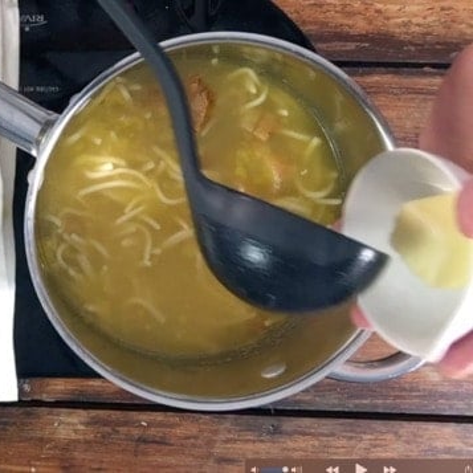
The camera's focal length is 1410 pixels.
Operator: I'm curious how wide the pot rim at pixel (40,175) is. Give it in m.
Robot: Looks like 0.24 meters.
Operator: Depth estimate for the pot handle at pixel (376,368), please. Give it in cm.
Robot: 96 centimeters.
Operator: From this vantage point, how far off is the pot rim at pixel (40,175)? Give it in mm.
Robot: Estimated at 917 millimeters.
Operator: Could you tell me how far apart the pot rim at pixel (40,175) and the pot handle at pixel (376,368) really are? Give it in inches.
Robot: Approximately 10 inches.
